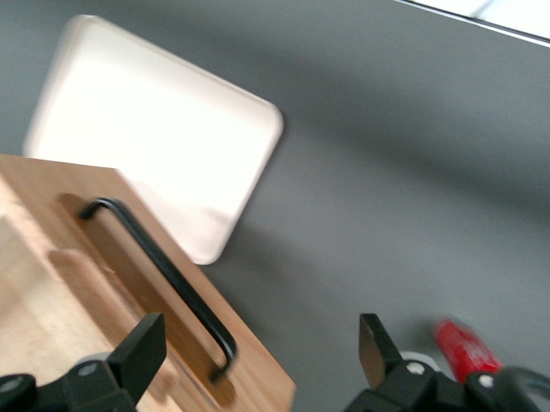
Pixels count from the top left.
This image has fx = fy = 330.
Q: how far away is the spot at pixel (83, 239) from the camera in this shot
A. 23 centimetres
B. 50 centimetres
C. 108 centimetres
D. 11 centimetres
A: A
Q: Is the separation between the spot at pixel (131, 387) and the camera under 6 centimetres?
A. Yes
B. No
A: B
Q: Range to the spot at pixel (204, 179)?
A. 102 centimetres
B. 201 centimetres
C. 26 centimetres
D. 52 centimetres
A: D
Q: Distance of the spot at pixel (409, 56) from the lens?
A. 46 centimetres
B. 95 centimetres
A: A
Q: I want to know how far the spot at pixel (167, 171) is from the camera.
A. 53 centimetres
B. 78 centimetres
A: A
Q: What's the as-the-crow-flies distance from the spot at pixel (83, 239) to the spot at pixel (532, 280)?
A. 54 centimetres
B. 11 centimetres
C. 5 centimetres
D. 24 centimetres
A: A
Q: In this picture, how far from the camera is the spot at pixel (404, 233)?
A. 113 centimetres
B. 47 centimetres
C. 73 centimetres
D. 175 centimetres
A: B
